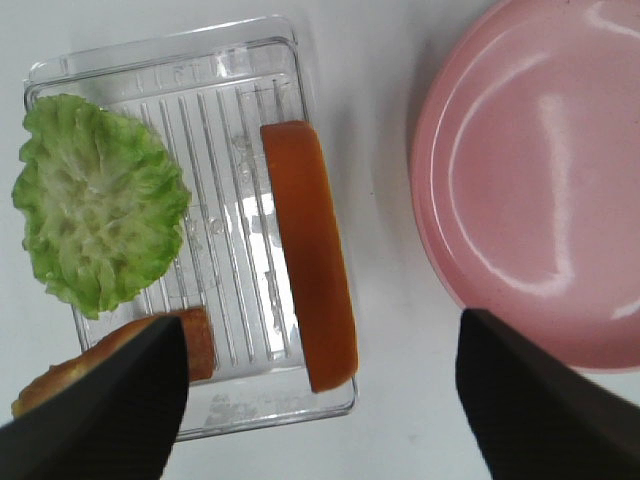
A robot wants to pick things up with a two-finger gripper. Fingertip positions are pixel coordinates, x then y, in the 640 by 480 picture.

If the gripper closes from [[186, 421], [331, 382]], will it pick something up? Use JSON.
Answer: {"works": true}

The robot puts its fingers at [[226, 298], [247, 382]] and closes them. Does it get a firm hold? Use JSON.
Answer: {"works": false, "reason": "misses"}

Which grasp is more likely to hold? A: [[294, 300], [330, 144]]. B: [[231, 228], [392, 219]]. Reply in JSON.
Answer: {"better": "B", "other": "too_narrow"}

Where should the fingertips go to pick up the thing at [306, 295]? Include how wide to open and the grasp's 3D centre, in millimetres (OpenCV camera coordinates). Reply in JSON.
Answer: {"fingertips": [[261, 259], [370, 238]], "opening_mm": 41, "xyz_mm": [-1, 12, 184]}

